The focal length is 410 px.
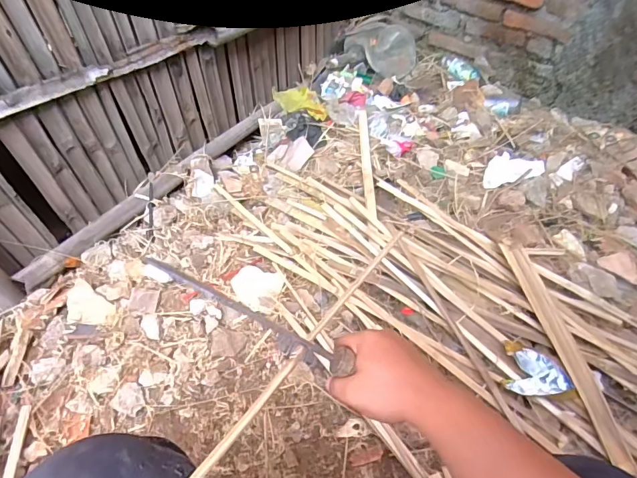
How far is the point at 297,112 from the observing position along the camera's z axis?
1.282 metres

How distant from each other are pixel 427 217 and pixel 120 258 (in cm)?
71.0

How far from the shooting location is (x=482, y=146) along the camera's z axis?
3.980ft

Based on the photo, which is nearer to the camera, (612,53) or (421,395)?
(421,395)

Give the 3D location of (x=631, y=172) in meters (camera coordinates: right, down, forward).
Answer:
(0.858, -0.183, 1.137)

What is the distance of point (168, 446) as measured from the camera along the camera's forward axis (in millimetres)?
408

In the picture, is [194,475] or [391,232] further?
[391,232]

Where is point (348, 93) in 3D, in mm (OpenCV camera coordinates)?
(98, -470, 1340)

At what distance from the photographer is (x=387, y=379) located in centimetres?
38.3

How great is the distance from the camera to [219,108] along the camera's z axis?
1143mm

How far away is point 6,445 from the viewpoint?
66.8 cm

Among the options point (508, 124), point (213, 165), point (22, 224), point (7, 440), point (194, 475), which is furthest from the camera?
point (508, 124)

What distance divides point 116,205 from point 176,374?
43.0 cm

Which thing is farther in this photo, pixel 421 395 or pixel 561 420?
pixel 561 420

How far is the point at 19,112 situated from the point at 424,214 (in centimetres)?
85.3

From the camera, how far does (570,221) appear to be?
3.400ft

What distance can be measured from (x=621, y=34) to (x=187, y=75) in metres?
1.185

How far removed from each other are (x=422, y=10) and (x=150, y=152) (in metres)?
1.072

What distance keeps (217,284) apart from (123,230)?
262mm

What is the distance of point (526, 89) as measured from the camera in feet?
4.471

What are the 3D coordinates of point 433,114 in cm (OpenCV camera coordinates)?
(36.2, -38.9, 130.0)

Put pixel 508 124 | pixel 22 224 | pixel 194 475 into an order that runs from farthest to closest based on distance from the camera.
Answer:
1. pixel 508 124
2. pixel 22 224
3. pixel 194 475

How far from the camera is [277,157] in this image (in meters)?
1.157
